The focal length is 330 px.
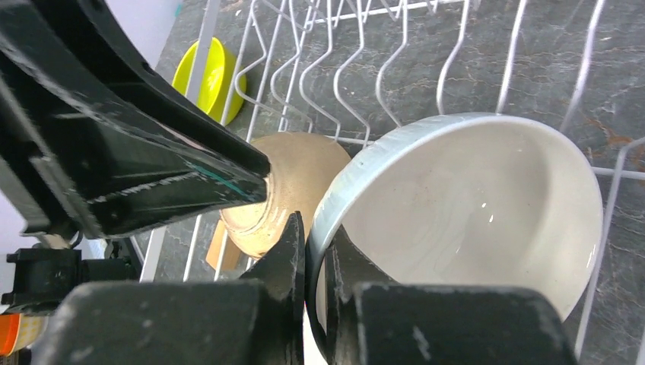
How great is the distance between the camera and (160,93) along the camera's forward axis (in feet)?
0.522

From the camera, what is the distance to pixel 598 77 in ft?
0.632

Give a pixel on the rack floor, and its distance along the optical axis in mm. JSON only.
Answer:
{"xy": [366, 84], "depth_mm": 294}

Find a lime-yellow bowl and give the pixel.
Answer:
[205, 76]

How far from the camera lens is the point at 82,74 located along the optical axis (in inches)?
4.75

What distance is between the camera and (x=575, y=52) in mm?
201

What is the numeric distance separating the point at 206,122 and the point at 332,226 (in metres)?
0.104

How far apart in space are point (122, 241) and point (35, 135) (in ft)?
1.602

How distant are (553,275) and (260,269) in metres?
0.133

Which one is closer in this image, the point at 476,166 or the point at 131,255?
the point at 476,166

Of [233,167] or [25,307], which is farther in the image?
[25,307]

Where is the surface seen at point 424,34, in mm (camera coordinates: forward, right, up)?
(266, 85, 121)

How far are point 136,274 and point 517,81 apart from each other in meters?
0.539

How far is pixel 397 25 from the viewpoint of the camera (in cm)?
28.4

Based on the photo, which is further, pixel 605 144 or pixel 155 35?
pixel 155 35

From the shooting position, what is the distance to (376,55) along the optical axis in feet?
0.962

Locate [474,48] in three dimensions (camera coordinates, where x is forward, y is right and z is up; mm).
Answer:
(240, 113, 100)

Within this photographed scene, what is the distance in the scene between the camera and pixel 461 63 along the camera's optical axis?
0.244 metres

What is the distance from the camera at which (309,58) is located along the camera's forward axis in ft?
1.134
